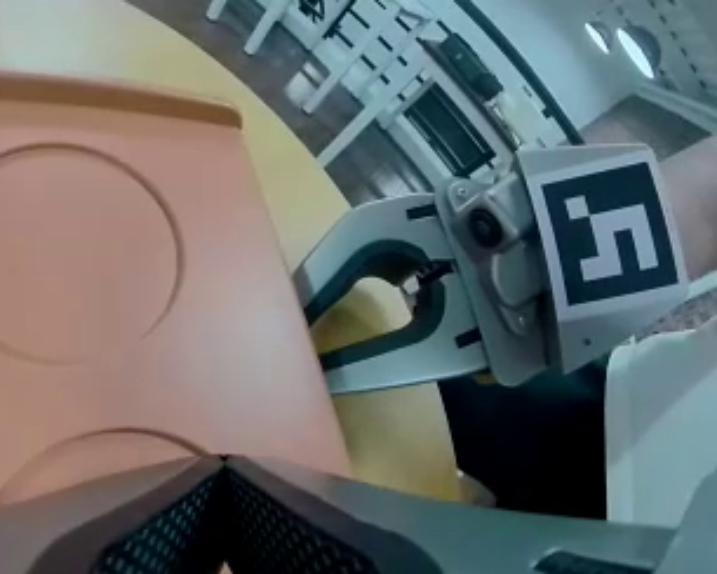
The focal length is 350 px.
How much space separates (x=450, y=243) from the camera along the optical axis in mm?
176

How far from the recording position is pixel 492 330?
17.7 cm

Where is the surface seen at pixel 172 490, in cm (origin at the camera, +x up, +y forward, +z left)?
(-5.3, 7.4, 4.3)

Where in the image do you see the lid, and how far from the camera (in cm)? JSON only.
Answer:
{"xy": [69, 297], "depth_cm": 9.8}

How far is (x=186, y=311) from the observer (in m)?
0.13

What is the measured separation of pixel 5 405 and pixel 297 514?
0.329 ft

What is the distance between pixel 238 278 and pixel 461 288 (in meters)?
0.11

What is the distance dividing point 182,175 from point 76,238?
57 mm

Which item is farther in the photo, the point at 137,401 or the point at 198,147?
the point at 198,147

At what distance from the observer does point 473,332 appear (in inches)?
7.12

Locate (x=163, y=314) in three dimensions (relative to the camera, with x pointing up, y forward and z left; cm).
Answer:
(-1.1, 12.0, 7.3)

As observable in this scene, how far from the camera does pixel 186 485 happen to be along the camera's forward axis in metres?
0.08

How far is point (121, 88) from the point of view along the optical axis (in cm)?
12.6

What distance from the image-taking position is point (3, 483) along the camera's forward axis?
68 millimetres

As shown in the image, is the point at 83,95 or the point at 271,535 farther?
the point at 83,95

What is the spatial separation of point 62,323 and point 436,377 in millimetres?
166

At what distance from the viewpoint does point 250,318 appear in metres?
0.14

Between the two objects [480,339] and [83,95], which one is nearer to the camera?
[83,95]
